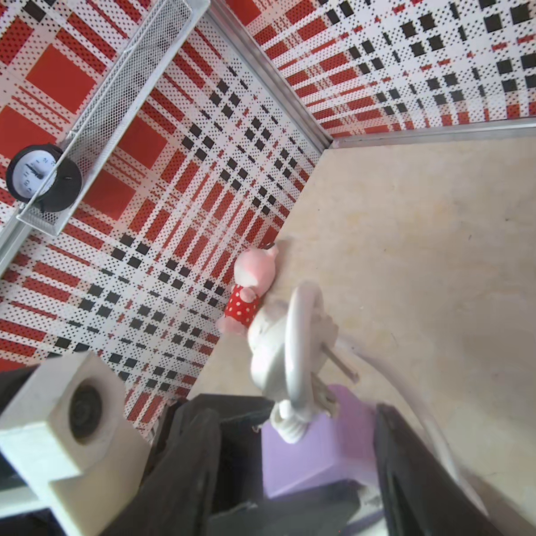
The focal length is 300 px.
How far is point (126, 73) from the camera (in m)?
0.52
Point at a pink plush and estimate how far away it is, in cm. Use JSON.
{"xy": [256, 261], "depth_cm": 63.7}
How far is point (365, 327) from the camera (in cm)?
47.7
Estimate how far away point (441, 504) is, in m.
0.06
